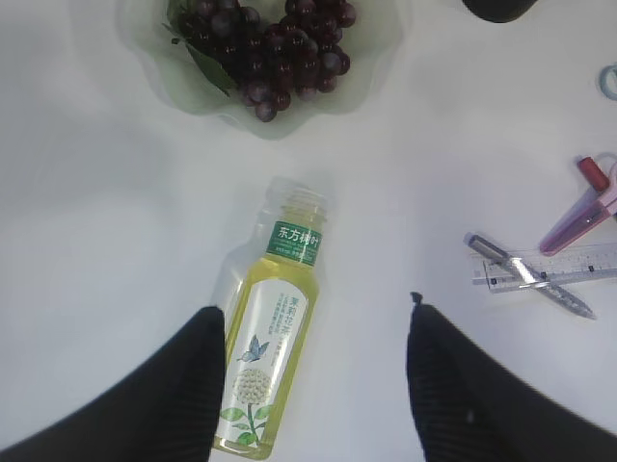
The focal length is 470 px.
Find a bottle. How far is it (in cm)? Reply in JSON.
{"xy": [271, 320], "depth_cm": 35.0}
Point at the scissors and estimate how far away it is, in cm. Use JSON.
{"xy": [609, 72], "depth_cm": 46.4}
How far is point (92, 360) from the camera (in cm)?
39.2
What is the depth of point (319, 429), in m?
0.403
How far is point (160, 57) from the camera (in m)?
0.382
